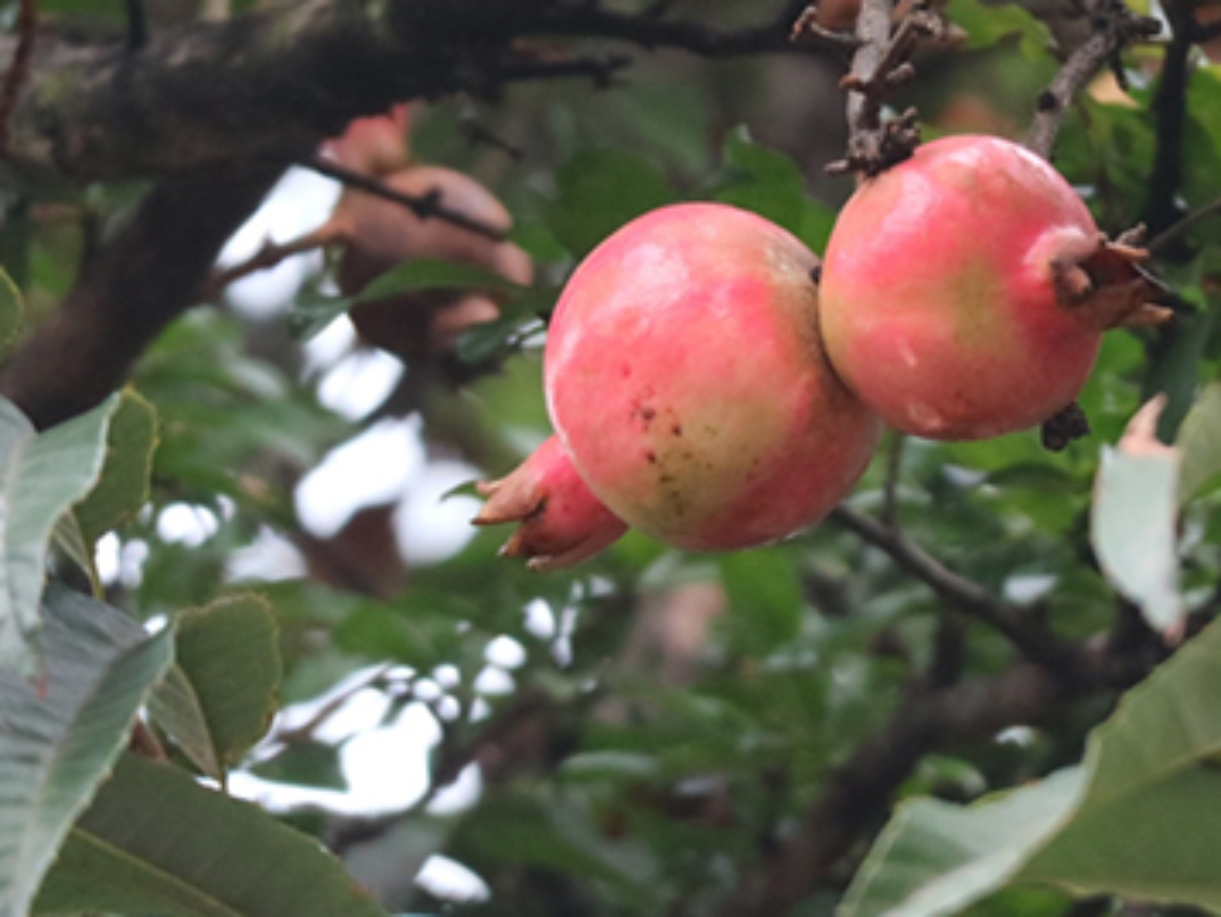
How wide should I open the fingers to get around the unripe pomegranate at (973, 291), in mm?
72 millimetres

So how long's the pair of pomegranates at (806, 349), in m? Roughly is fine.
0.16 metres

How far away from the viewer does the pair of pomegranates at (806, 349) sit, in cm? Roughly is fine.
85 centimetres

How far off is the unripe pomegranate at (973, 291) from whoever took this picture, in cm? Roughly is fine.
82 centimetres

